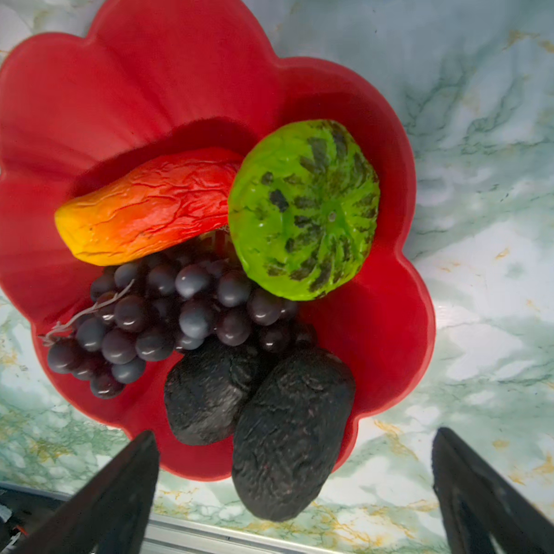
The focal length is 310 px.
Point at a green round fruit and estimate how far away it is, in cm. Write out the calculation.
Location: (304, 208)
Opposite edges: (262, 140), (346, 282)
Apparent size = sqrt((346 - 262)^2 + (282 - 140)^2) = 165 px
Physical size ≈ 6.2 cm
Distance from the camera = focal length * physical size / apparent size = 310 * 6.2 / 165 = 11.6 cm
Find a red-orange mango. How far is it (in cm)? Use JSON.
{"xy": [151, 207], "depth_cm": 15.6}
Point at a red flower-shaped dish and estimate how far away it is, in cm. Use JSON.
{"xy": [113, 96], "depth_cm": 15.6}
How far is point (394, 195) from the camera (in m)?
0.13
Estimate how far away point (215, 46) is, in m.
0.13
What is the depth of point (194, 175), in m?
0.15
